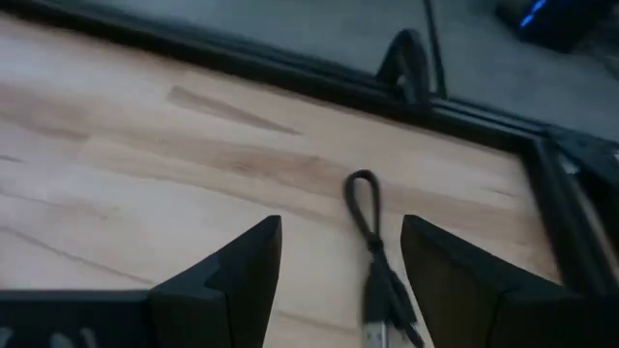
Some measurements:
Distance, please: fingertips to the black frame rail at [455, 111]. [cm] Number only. 22.0
